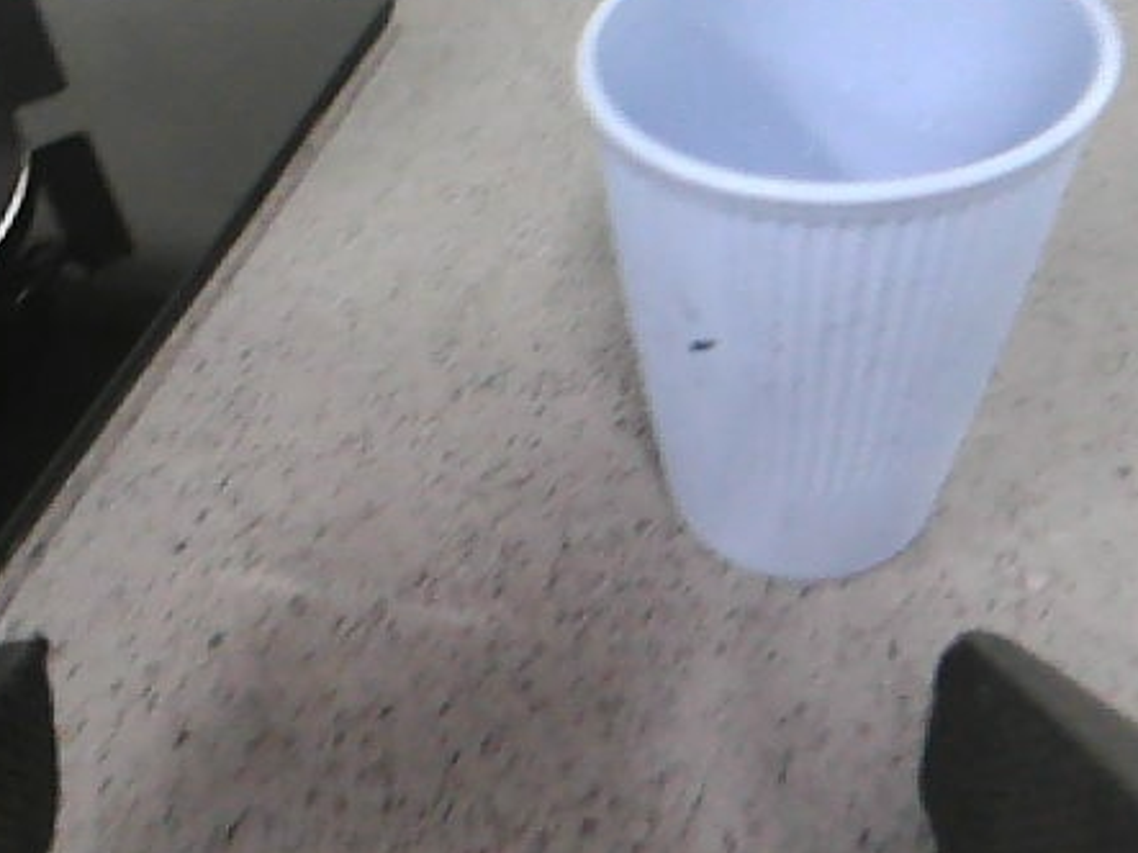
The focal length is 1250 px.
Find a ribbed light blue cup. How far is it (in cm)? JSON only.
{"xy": [846, 106], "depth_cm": 24.6}
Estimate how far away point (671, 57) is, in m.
0.232
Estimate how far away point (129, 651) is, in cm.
26.6
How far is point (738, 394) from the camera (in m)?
0.215
